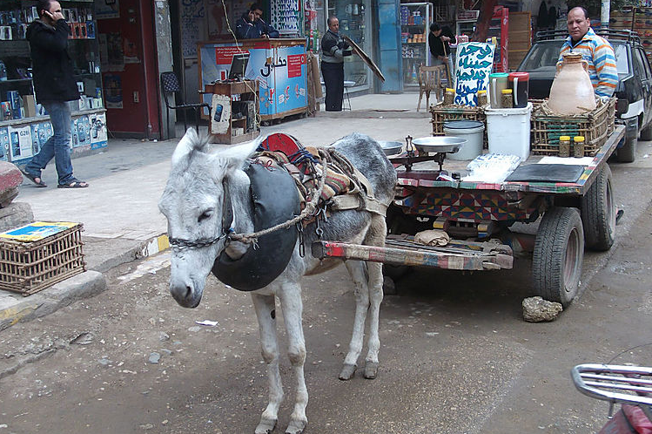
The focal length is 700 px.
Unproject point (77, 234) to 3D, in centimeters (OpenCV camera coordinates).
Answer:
(-199, 14, 556)

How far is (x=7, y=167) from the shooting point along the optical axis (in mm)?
5596

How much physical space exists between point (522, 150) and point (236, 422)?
320 cm

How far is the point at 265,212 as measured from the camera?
3.29 metres

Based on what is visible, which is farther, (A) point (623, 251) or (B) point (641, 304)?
(A) point (623, 251)

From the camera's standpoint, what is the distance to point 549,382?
4.11 m

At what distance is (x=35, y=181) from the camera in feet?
28.8

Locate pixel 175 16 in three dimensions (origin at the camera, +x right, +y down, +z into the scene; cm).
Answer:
(-300, -399, 1393)

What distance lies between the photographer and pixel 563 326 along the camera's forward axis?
493 centimetres

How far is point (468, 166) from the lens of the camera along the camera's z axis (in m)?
5.32

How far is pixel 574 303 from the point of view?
17.5 feet

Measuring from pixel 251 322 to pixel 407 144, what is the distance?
1925mm

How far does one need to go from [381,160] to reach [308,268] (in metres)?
1.26

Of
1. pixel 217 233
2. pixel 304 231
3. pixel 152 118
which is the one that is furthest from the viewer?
pixel 152 118

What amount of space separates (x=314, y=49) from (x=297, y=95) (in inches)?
87.9

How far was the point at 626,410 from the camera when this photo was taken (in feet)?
8.02

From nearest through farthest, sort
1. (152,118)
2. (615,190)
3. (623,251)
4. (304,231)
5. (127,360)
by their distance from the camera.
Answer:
1. (304,231)
2. (127,360)
3. (623,251)
4. (615,190)
5. (152,118)

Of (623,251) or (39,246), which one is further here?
(623,251)

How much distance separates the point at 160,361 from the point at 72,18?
8.11m

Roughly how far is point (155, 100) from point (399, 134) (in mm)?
4325

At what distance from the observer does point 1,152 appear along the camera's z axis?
9441 millimetres

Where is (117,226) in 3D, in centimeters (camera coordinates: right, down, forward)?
(-212, 9, 707)
